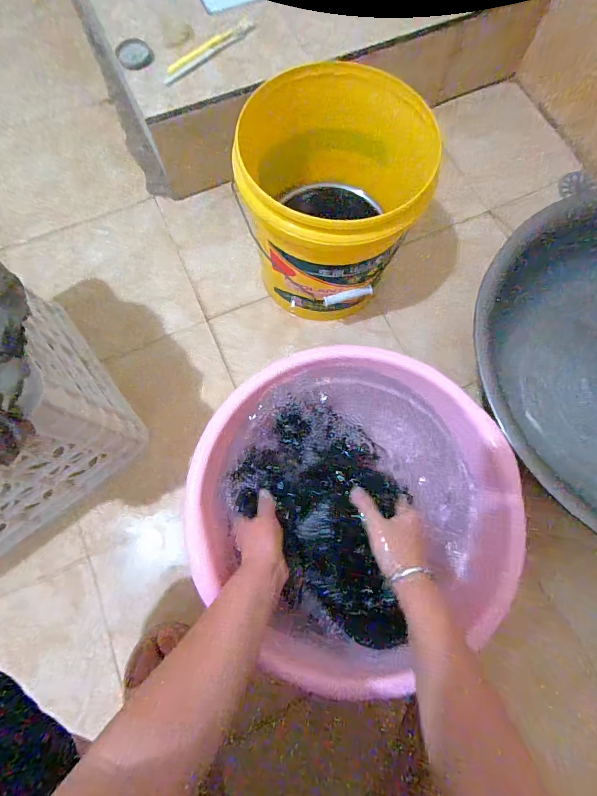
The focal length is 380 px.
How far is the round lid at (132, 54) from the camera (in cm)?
62.7
